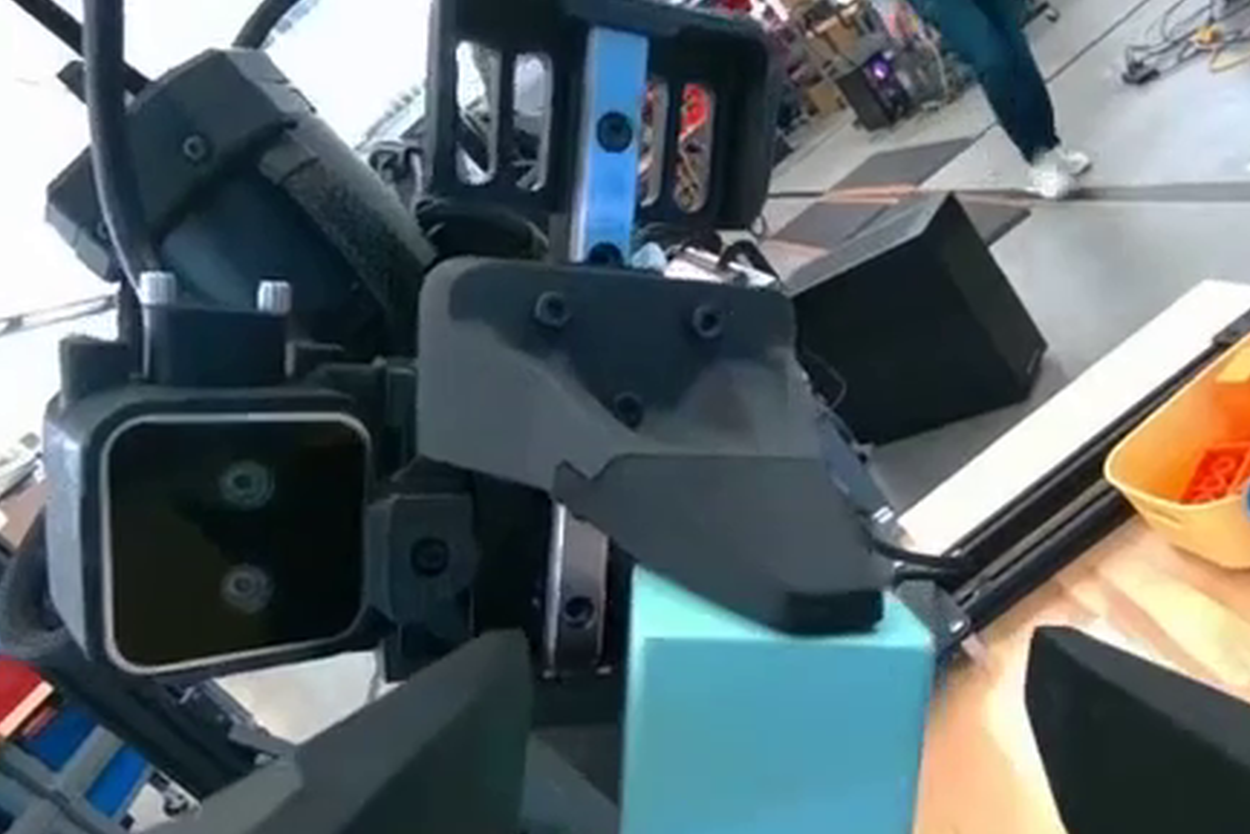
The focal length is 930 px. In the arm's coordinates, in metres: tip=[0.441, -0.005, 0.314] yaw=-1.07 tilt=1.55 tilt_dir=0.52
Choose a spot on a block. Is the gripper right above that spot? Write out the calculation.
Block: pixel (766, 748)
Spot straight below the gripper: (796, 661)
Gap right in the picture ≈ -0.010 m
Gap up in the picture ≈ -0.003 m
Picture right, in the arm's axes = (cos(yaw), sin(yaw)) = (cos(-1.07), sin(-1.07)) = (0.480, -0.877)
Picture up, in the arm's axes = (-sin(yaw), cos(yaw)) = (0.877, 0.480)
Move = gap right × picture right + gap up × picture up = -0.010 × (0.480, -0.877) + (-0.003) × (0.877, 0.480) = (-0.007, 0.007) m
Target = tip + move = (0.441, -0.005) + (-0.007, 0.007) = (0.434, 0.002) m
Length of the move = √((-0.007)² + 0.007²) = 0.010 m
Lined up (within 0.02 m)? 0.010 < 0.02, so yes
